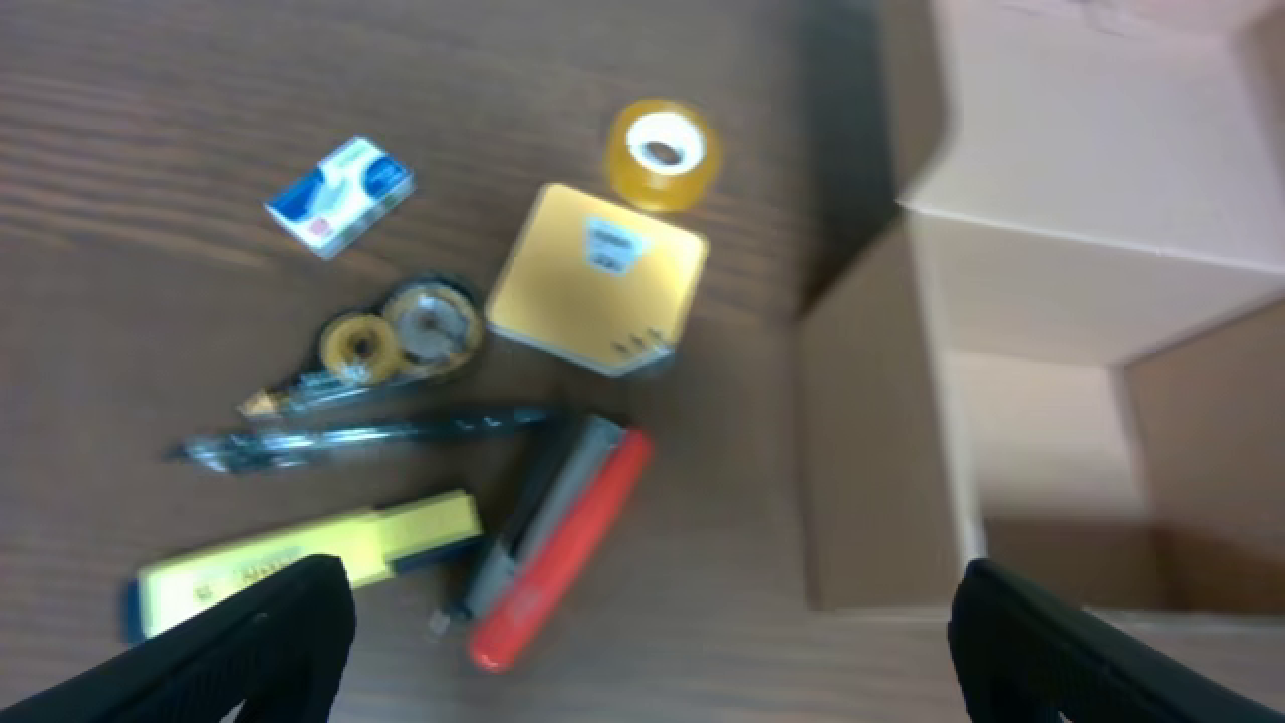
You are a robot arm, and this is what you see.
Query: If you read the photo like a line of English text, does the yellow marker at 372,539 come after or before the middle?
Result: Before.
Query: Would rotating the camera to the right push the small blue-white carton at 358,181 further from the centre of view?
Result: Yes.
